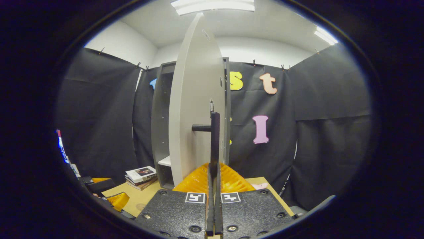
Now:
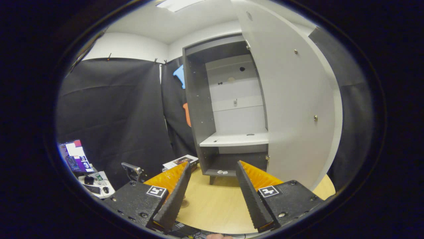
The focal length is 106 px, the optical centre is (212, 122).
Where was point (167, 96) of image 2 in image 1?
[138, 104]
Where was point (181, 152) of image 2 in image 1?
[143, 162]
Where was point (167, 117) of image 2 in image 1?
[135, 125]
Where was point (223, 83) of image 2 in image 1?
hidden
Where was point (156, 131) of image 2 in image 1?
[122, 138]
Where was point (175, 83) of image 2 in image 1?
[149, 93]
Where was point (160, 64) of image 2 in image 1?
[141, 69]
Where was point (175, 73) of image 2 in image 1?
[151, 82]
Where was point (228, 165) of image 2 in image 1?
hidden
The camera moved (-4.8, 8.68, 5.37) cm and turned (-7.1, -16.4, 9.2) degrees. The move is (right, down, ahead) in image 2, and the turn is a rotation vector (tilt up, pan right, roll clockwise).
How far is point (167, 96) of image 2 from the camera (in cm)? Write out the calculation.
Same point in image 1: (138, 104)
Lens distortion: too large to triangulate
Depth: about 109.3 cm
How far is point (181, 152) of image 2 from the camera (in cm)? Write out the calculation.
Same point in image 1: (143, 162)
Lens distortion: too large to triangulate
Depth: about 115.4 cm
